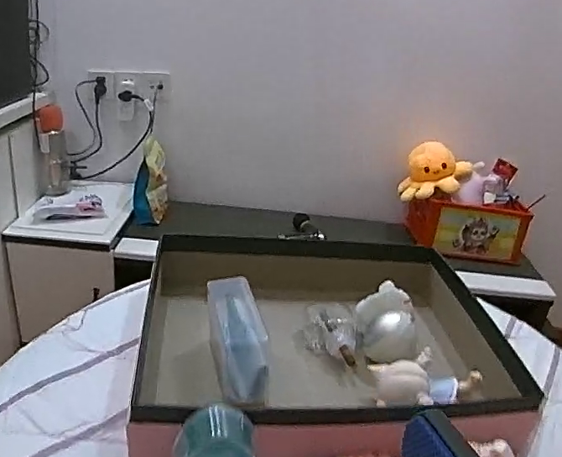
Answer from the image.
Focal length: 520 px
Input: Which is further off, the spot at pixel (0, 152) or the spot at pixel (529, 438)?
Output: The spot at pixel (0, 152)
Input: hey which is further back, the spot at pixel (218, 442) or the spot at pixel (240, 40)
Output: The spot at pixel (240, 40)
Input: For this image, is the spot at pixel (435, 56) less than 110 centimetres away from the camera? Return a boolean.
Output: False
